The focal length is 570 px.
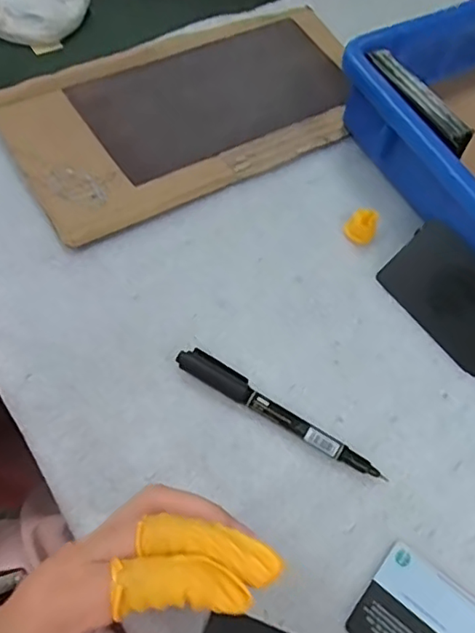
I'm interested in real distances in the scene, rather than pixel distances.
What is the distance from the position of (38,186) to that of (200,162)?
0.362 feet

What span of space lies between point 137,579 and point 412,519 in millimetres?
169

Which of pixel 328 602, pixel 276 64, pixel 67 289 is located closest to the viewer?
pixel 328 602

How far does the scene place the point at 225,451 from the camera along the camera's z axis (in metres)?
0.316

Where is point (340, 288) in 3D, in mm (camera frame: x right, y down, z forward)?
(67, -18, 374)

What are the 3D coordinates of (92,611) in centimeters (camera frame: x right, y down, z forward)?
(-5.1, 10.4, 20.0)

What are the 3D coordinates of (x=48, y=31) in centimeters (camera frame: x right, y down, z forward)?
(-14.4, -21.6, 43.9)

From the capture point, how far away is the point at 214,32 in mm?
459

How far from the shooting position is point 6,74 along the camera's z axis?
1.427 feet

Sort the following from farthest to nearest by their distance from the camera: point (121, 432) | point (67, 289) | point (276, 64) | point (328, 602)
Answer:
point (276, 64) > point (67, 289) > point (121, 432) > point (328, 602)

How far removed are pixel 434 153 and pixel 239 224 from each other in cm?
13.0

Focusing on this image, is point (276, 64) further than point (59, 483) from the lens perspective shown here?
Yes

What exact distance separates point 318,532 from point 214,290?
0.157m

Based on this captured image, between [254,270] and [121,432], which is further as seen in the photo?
[254,270]

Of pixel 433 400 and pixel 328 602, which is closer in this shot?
pixel 328 602

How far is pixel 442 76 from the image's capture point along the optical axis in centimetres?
44.7

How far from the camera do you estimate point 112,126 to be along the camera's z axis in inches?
15.81

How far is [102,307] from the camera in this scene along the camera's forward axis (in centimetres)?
35.1

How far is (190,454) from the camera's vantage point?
0.315 meters

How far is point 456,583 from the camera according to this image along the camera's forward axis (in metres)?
0.297

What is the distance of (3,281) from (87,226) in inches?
2.49

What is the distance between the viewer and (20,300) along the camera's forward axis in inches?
13.72

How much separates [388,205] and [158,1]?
0.856 ft
